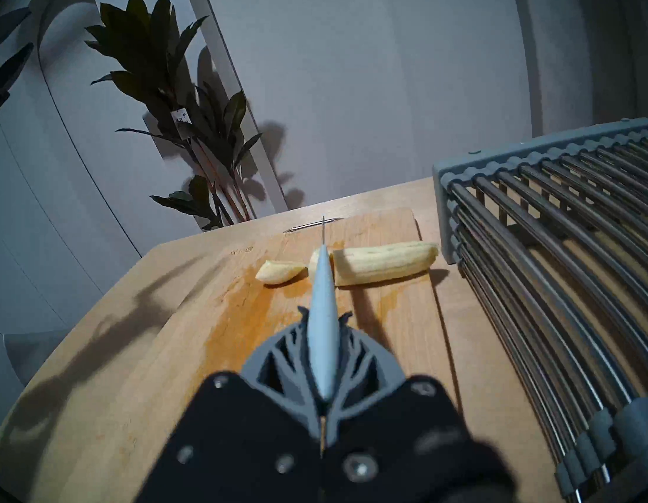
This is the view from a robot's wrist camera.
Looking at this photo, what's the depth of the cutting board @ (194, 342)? About 24.4 cm.
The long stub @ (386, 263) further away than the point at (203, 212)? No.
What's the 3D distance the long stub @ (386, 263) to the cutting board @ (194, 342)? About 17.8 cm.
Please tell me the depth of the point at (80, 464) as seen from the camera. About 15.8 cm.
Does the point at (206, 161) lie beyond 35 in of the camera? Yes.
